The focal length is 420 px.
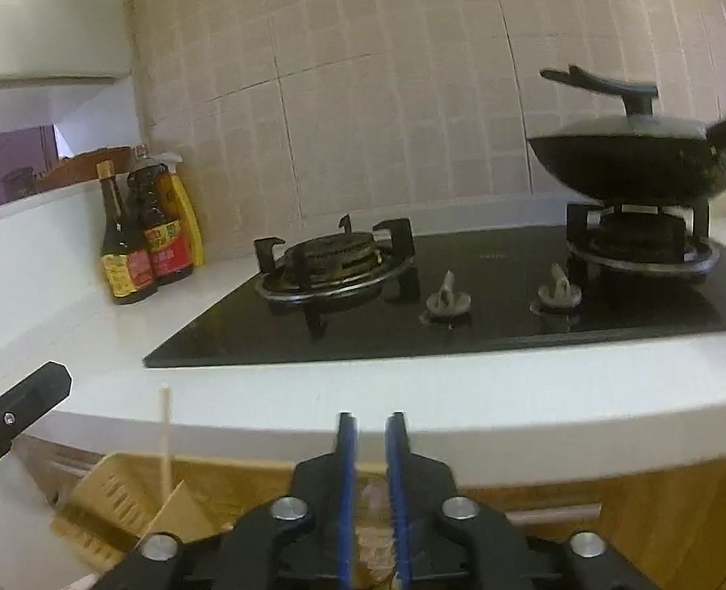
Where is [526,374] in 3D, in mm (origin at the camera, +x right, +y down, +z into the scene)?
(112, 53, 264)

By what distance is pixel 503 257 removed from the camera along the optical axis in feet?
1.65

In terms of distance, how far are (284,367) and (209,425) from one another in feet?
0.29

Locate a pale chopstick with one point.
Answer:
[164,437]

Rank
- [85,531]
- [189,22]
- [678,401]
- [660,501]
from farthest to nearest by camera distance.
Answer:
[189,22] → [660,501] → [678,401] → [85,531]

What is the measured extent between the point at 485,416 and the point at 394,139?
2.072ft

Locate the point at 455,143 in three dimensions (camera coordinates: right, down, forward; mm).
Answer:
(169, -284, 724)

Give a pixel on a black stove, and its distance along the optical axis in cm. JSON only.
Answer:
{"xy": [481, 322], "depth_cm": 34.0}

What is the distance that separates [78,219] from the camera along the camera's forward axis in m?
0.65

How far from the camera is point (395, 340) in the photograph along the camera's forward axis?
1.118ft

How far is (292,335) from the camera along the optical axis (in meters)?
0.39

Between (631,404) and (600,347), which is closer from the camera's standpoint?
(631,404)

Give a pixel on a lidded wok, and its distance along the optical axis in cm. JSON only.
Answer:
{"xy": [636, 160], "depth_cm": 33.6}

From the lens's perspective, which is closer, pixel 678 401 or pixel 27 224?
pixel 678 401

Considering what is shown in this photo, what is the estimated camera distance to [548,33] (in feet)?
1.98

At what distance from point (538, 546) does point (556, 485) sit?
0.695 ft

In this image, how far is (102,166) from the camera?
0.63m

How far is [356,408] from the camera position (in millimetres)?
265

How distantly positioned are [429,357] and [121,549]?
0.835 ft

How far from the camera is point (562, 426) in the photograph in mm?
211
